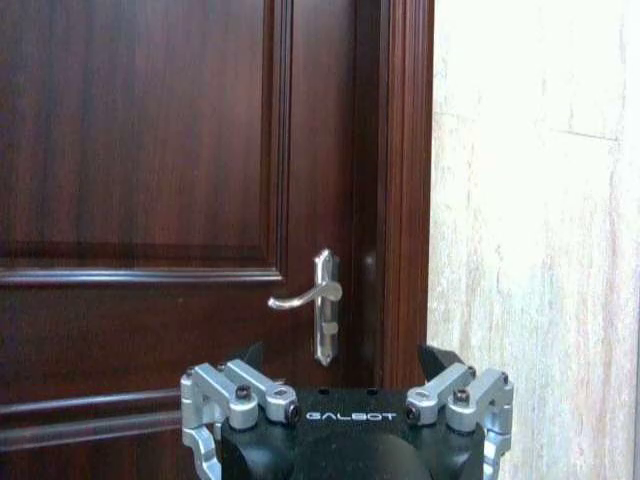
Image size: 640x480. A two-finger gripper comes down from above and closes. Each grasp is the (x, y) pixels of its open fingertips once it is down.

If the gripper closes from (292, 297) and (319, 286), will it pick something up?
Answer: No

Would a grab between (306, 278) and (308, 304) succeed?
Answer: Yes

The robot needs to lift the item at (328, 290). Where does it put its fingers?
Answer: [[301, 279], [303, 309]]

